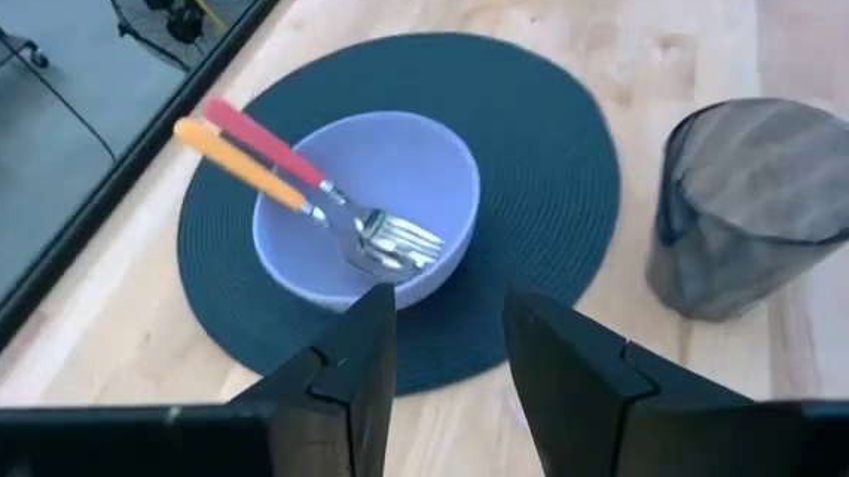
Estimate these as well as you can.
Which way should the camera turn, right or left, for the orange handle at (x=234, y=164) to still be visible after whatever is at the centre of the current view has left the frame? Left.
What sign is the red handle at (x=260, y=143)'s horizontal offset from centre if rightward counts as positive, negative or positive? Negative.
